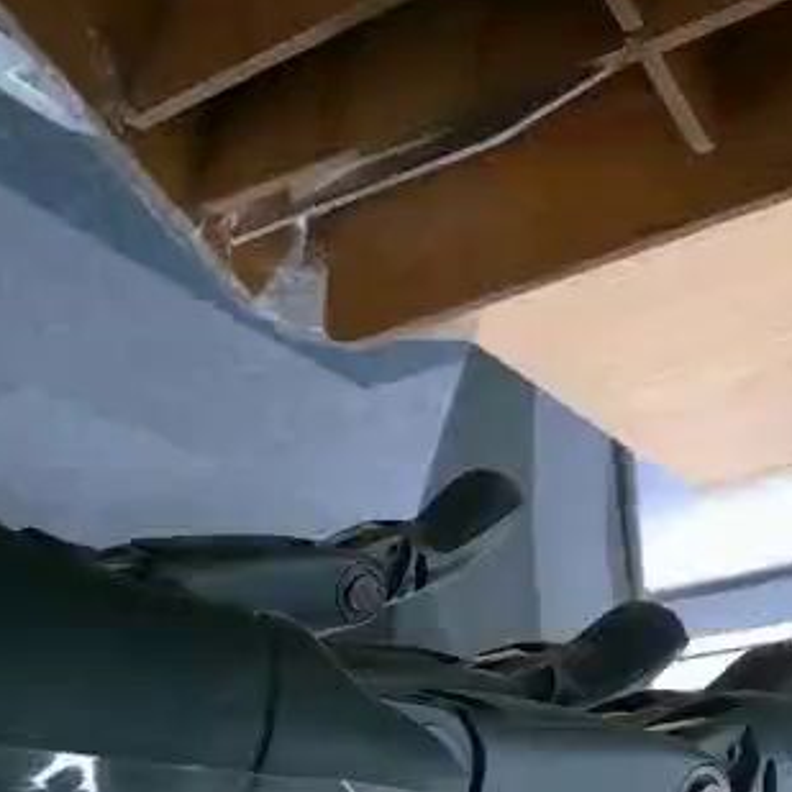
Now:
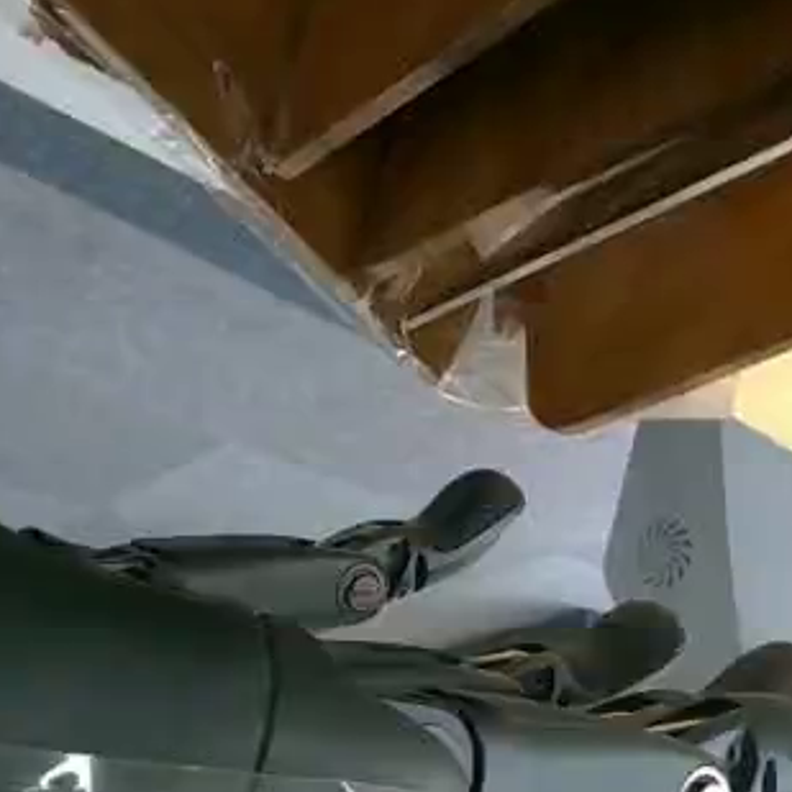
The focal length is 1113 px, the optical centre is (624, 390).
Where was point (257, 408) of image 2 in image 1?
[63, 355]
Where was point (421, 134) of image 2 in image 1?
[252, 104]
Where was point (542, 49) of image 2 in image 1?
[352, 50]
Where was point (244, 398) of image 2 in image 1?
[50, 344]
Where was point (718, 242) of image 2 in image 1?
[477, 210]
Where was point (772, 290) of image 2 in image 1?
[511, 249]
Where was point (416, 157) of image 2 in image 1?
[247, 122]
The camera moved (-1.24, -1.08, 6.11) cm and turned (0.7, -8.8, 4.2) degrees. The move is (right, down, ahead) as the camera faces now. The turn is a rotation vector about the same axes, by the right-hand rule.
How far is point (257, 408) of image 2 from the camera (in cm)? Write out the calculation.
Match in image 1: (63, 355)
Lens distortion: small
Corrected for the turn = (63, 355) rotated by (-0.7, 8.8, -4.2) degrees = (263, 403)
Disparity in x = 263 - 257 = 6 px, too small to triangulate
Estimated depth ≈ 211.6 cm
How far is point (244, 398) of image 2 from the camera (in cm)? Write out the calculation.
Match in image 1: (50, 344)
Lens distortion: small
Corrected for the turn = (50, 344) rotated by (-0.7, 8.8, -4.2) degrees = (251, 394)
Disparity in x = 251 - 244 = 7 px, too small to triangulate
Estimated depth ≈ 208.4 cm
